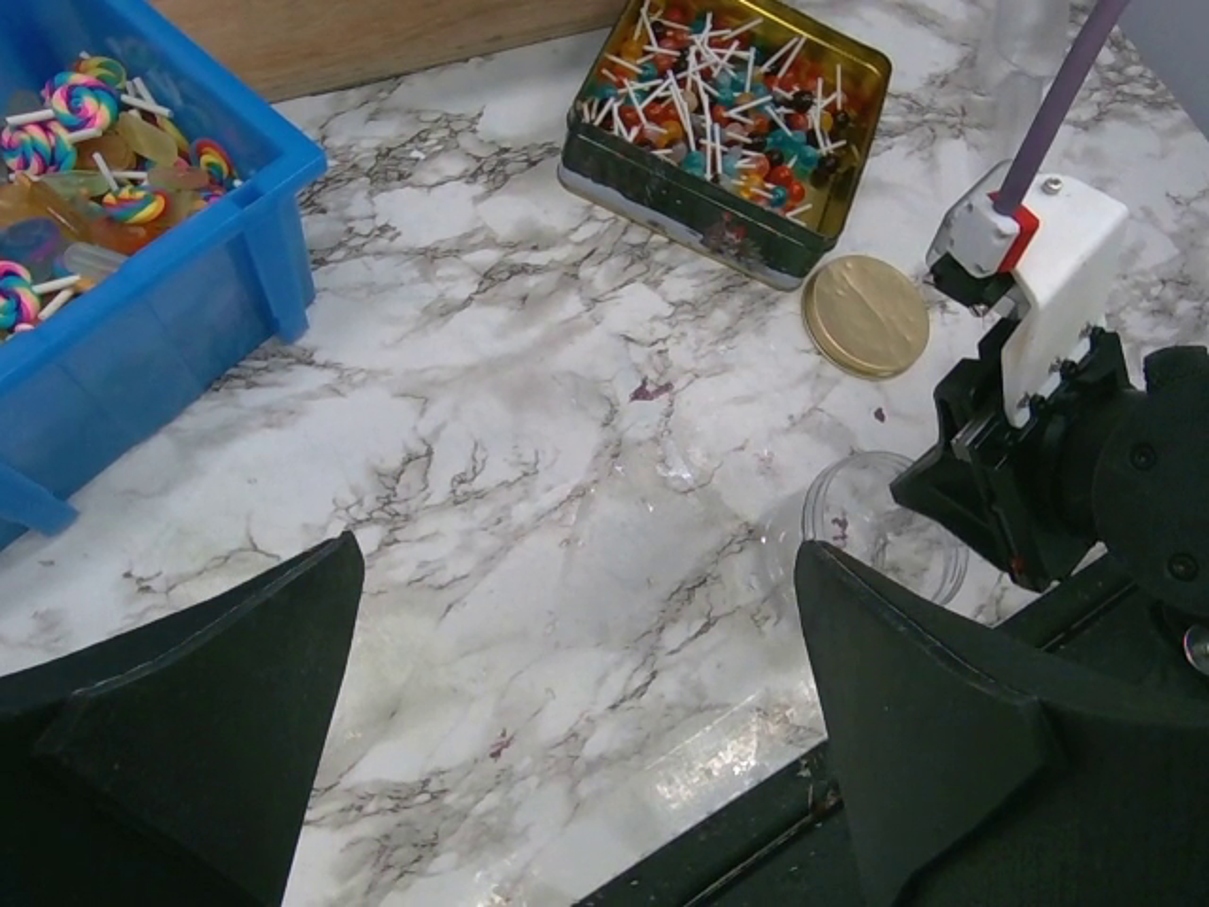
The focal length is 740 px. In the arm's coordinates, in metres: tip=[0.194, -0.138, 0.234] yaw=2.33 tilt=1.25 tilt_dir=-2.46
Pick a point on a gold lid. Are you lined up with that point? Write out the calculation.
Gold lid: pixel (862, 307)
Going straight down, the gripper lands at: (491, 666)
Offset right in the picture: about 0.217 m
Offset up in the picture: about 0.223 m
Picture right, in the arm's axes = (cos(yaw), sin(yaw)) = (cos(2.33), sin(2.33)) = (-0.688, 0.725)
Picture up, in the arm's axes = (-sin(yaw), cos(yaw)) = (-0.725, -0.688)
Move = offset right * picture right + offset up * picture up = 0.217 * (-0.688, 0.725) + 0.223 * (-0.725, -0.688) = (-0.311, 0.004) m
Goal = tip + move = (0.194, -0.138) + (-0.311, 0.004) = (-0.117, -0.134) m
Distance to move = sqrt((-0.311)^2 + 0.004^2) = 0.311 m
Lined up (within 0.02 m)? 0.311 >= 0.02, so no
